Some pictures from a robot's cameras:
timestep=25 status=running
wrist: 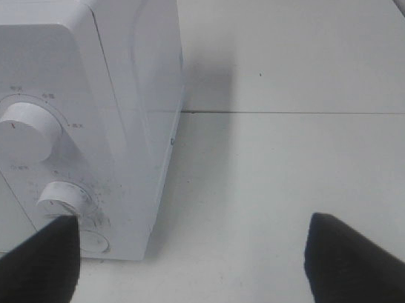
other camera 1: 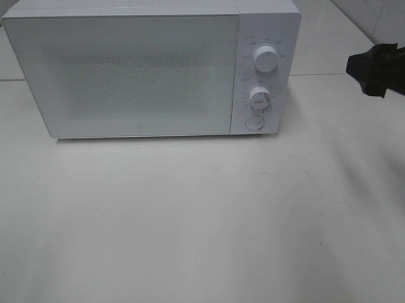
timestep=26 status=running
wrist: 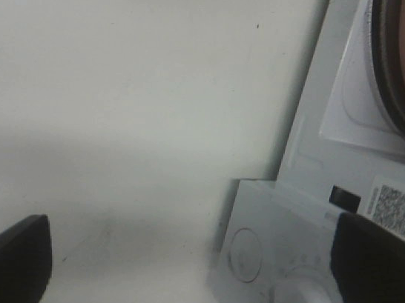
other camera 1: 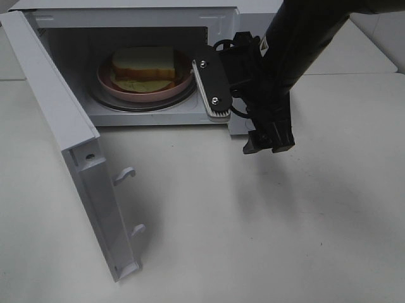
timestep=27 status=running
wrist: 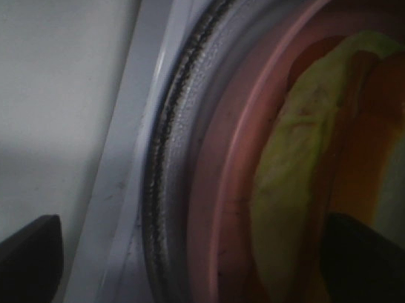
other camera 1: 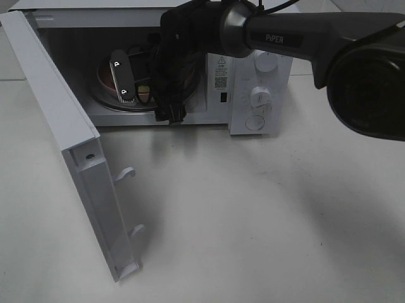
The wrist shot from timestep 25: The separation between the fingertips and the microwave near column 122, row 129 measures 0.173 m.
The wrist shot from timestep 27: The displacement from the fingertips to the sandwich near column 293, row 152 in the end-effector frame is 0.045 m right, 0.011 m up and 0.048 m forward.
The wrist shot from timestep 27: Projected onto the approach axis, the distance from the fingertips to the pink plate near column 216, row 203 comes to 0.010 m.
